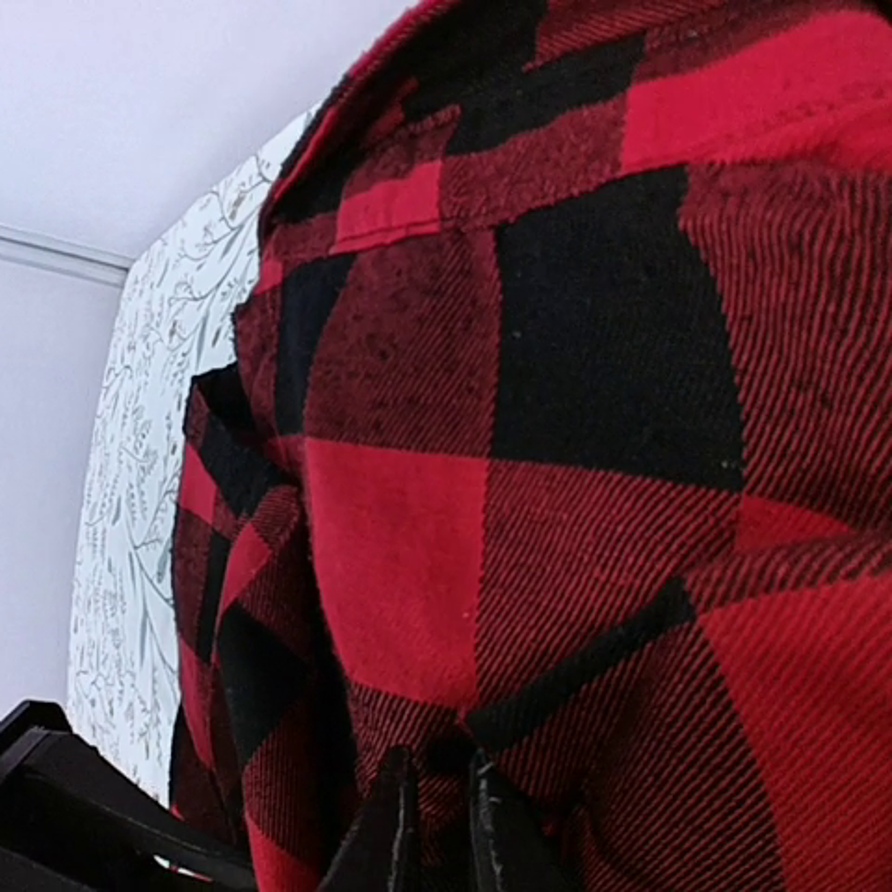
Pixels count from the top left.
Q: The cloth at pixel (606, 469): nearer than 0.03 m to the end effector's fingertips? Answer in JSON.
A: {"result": false}
